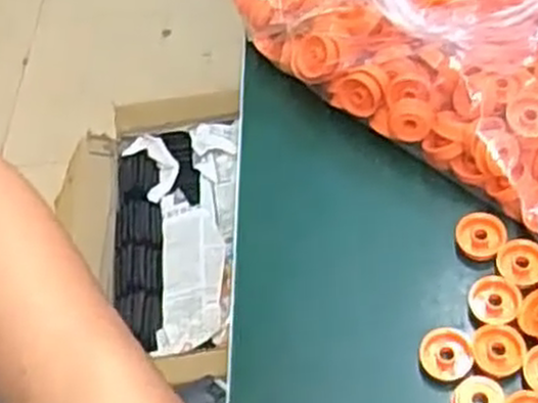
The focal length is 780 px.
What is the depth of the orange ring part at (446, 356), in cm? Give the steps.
Endpoints: (446, 327), (446, 384)
Actual size ≈ 2.8 cm
Apparent size = 384 - 327 = 57 px
Distance = focal length × actual size / apparent size = 780 × 2.8 / 57 = 38.3 cm
